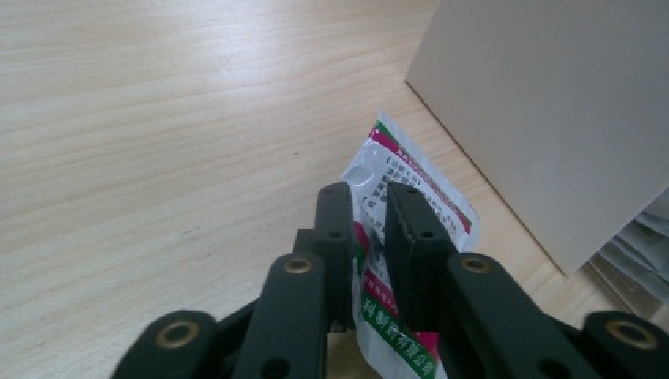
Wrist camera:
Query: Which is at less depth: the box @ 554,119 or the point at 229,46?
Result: the box @ 554,119
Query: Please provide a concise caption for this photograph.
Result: A black robotic gripper holds a printed packet above a light wooden surface.
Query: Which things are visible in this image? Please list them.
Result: Black gripper, printed packet, pale box, wooden surface
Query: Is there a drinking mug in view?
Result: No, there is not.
